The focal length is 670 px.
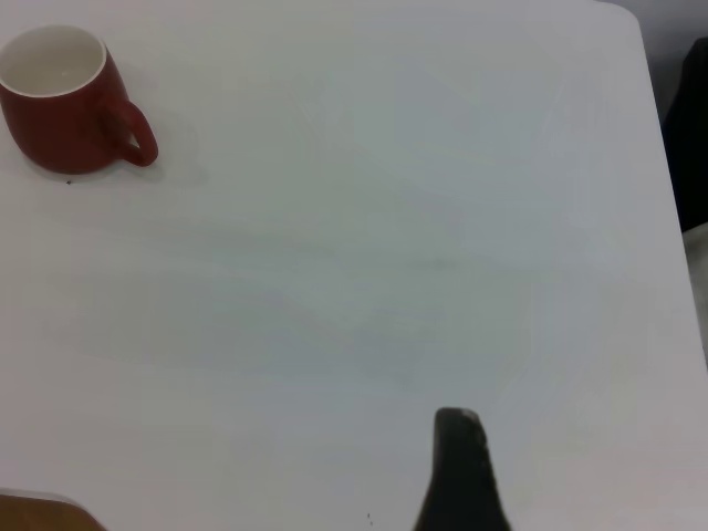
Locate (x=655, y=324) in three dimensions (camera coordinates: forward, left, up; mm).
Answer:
(523, -237, -41)

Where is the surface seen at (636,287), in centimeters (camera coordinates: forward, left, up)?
(53.9, -22.9, -1.3)

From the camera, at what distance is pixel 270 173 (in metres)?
0.571

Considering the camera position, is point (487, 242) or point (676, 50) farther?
point (676, 50)

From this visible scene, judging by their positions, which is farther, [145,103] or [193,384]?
[145,103]

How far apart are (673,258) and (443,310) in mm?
200

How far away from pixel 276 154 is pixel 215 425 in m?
0.241

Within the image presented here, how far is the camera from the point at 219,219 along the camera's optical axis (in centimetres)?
54.4

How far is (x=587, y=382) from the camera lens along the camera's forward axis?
496 millimetres

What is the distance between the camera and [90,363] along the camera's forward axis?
1.567ft

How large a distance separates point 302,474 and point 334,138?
0.291 m

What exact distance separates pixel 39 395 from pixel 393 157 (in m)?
0.335

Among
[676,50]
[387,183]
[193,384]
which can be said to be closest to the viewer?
[193,384]

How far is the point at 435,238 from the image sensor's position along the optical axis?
1.801 feet

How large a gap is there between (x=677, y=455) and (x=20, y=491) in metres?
0.440

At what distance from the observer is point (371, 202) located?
1.845 feet

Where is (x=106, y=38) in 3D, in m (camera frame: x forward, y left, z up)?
(0.635, 0.225, 0.218)

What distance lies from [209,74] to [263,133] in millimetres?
85

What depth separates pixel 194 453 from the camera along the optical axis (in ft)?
1.481

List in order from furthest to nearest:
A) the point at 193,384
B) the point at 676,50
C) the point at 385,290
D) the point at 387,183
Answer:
the point at 676,50 → the point at 387,183 → the point at 385,290 → the point at 193,384

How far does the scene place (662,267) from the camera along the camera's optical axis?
0.550 metres

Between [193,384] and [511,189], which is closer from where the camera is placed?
[193,384]

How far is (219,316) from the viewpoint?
1.647 feet
